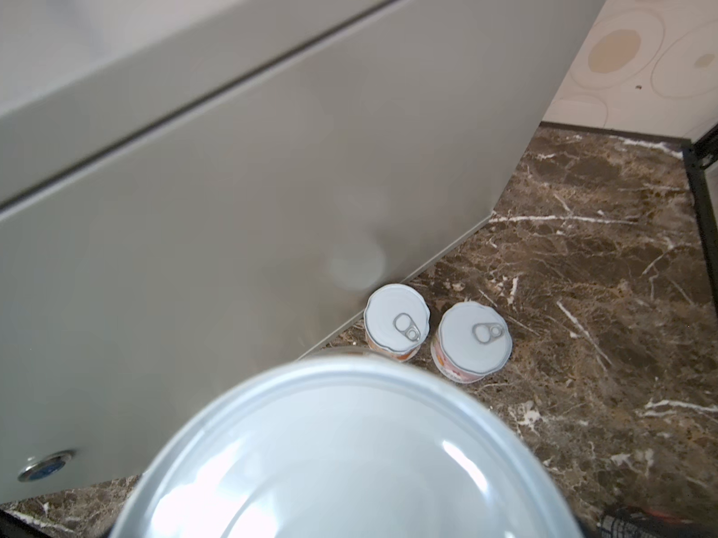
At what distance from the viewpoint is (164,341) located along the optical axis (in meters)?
0.18

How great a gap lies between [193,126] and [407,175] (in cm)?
15.0

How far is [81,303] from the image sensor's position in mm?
124

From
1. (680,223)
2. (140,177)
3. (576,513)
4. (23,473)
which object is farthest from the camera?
(680,223)

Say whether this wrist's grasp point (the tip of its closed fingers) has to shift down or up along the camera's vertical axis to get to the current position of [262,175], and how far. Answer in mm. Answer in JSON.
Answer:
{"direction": "up", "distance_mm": 90}

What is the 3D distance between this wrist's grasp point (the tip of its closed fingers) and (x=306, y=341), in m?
0.26

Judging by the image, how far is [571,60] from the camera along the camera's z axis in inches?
9.79

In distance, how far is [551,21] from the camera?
0.632 ft

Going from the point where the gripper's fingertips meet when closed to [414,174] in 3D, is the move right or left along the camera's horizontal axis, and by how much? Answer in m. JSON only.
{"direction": "right", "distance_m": 0.046}

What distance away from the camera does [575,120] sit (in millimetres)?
547

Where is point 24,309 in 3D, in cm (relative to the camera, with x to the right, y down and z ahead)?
(-12.7, 1.4, 10.9)

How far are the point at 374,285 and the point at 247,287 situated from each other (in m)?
0.19

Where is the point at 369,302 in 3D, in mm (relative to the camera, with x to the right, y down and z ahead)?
(11, 36, 350)

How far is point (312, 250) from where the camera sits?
0.21 metres

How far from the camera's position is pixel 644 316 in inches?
15.33

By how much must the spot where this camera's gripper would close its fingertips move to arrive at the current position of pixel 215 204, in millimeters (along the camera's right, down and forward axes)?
(-59, -76, 36)

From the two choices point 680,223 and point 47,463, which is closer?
point 47,463

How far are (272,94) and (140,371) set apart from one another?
0.18m

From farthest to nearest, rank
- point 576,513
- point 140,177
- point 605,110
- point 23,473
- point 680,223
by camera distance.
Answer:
1. point 605,110
2. point 680,223
3. point 576,513
4. point 23,473
5. point 140,177

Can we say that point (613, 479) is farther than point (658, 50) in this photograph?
No

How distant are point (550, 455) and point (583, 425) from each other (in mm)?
50

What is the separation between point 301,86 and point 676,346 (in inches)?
19.62

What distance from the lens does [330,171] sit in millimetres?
164

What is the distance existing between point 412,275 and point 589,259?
244 millimetres

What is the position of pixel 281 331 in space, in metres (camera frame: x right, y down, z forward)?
(-0.073, 0.055, 0.280)

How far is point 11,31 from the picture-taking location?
8.8cm

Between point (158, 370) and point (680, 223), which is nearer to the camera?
point (158, 370)
